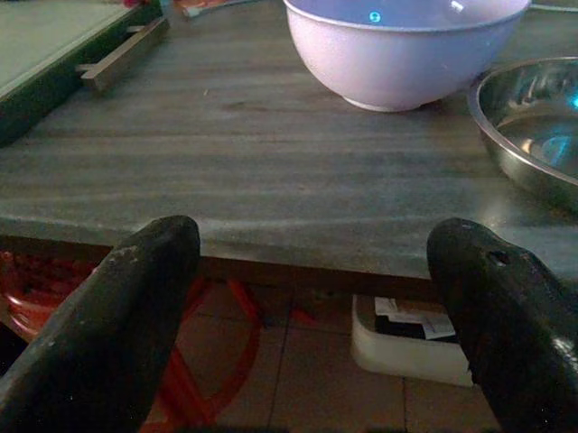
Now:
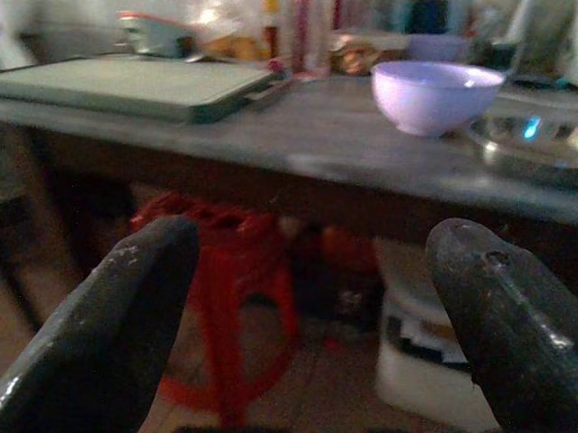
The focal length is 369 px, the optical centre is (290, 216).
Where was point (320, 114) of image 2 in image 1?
[214, 86]
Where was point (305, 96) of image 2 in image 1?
[195, 46]
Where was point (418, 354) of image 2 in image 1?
[397, 332]
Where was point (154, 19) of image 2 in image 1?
out of view
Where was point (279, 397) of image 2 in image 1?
[250, 387]
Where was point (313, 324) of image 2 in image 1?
[278, 294]
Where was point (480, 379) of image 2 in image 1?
on the gripper
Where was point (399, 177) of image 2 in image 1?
[361, 250]
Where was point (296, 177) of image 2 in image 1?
hidden
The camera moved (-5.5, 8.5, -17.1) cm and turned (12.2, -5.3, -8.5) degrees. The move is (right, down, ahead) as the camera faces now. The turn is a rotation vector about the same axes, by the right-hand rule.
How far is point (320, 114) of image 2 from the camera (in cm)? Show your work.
Match in image 1: (214, 86)
Lens distortion: small
With the camera's turn undone = (214, 86) rotated by (-12.2, 5.3, 8.5) degrees = (265, 164)
Parallax in x = 265 - 320 = -55 px
Pixels from centre = 265 - 290 = -25 px
Depth = (focal length · move right - pixels from centre · move ahead) / parallax = (369 · (-5.5) - (-25) · (-17.1)) / (-55) = (-2029.5 - 427.5) / (-55) = -2457 / (-55) = 44.7 cm
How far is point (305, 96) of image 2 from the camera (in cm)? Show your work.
Match in image 1: (195, 46)
Lens distortion: small
With the camera's turn undone = (195, 46) rotated by (-12.2, 5.3, 8.5) degrees = (254, 127)
Parallax in x = 254 - 305 = -51 px
Pixels from centre = 254 - 290 = -36 px
Depth = (focal length · move right - pixels from centre · move ahead) / parallax = (369 · (-5.5) - (-36) · (-17.1)) / (-51) = (-2029.5 - 615.6) / (-51) = -2645.1 / (-51) = 51.9 cm
